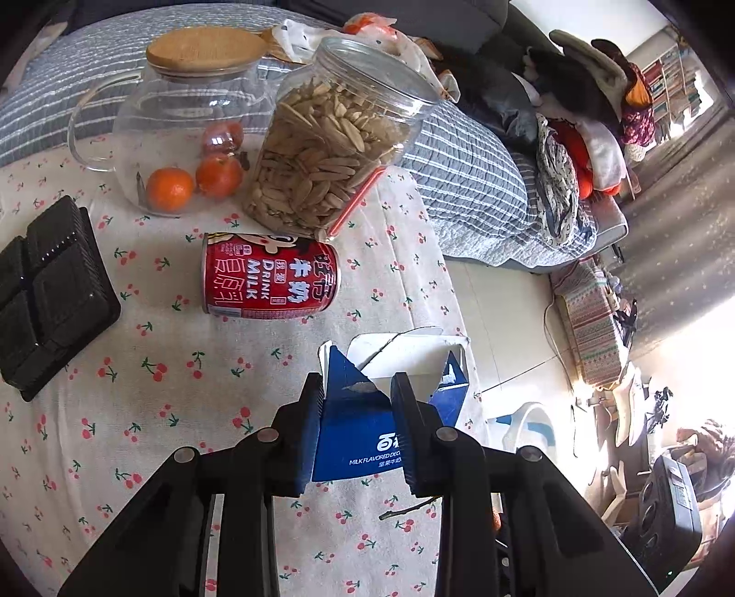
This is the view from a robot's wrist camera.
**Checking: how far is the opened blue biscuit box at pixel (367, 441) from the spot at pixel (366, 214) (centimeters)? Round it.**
23

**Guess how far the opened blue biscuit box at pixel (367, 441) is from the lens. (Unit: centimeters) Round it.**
12

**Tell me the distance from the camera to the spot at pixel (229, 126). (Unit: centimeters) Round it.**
20

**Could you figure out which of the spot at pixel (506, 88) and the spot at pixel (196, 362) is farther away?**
spot at pixel (506, 88)

